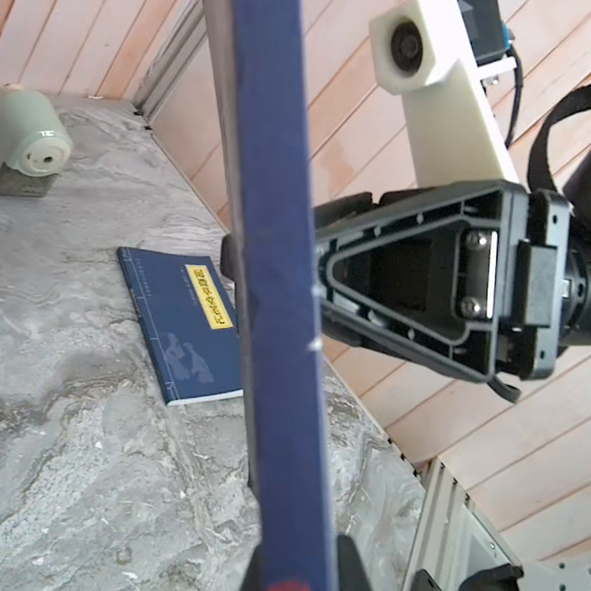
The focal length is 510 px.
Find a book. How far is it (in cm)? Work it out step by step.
Pixel: (182, 302)
Edges: (166, 253), (214, 400)
Size in the image = sqrt((214 - 166)**2 + (400 - 253)**2) = 155 px
Real size ~ 17.9 cm
Distance = focal length * real size / size in the image = 510 * 17.9 / 155 = 58.9 cm
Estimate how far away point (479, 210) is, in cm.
16.7
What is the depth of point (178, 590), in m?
0.40
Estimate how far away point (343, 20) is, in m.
0.71
